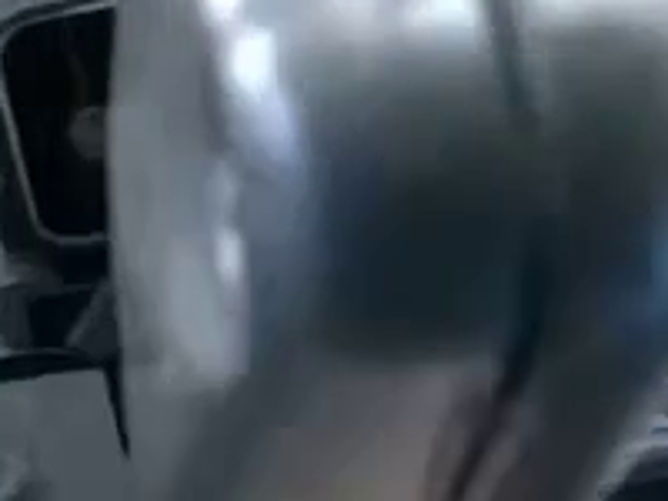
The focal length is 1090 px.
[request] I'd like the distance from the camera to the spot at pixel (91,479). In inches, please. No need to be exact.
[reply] about 5 inches
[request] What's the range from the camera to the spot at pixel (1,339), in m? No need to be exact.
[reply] about 0.16 meters
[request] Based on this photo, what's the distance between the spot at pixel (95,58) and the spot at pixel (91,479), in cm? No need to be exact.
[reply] about 6 centimeters
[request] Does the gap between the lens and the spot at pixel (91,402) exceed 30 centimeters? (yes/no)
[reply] no
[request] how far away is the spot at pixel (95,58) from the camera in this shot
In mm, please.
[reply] about 147 millimeters
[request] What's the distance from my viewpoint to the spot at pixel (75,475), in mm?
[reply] about 134 millimeters
